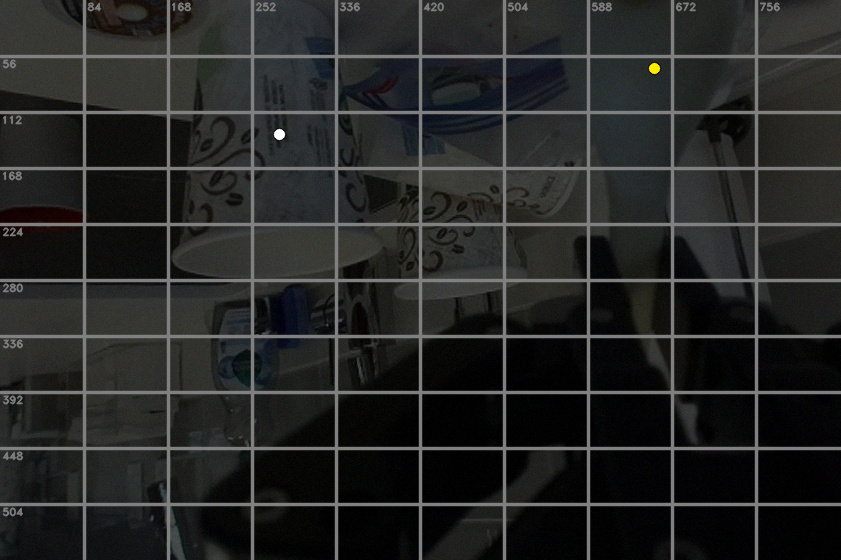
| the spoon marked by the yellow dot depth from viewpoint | 150 mm |
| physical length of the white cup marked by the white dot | 126 mm |
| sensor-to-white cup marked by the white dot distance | 300 mm |
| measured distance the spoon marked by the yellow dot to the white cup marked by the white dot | 194 mm |
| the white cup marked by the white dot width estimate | 70 mm |
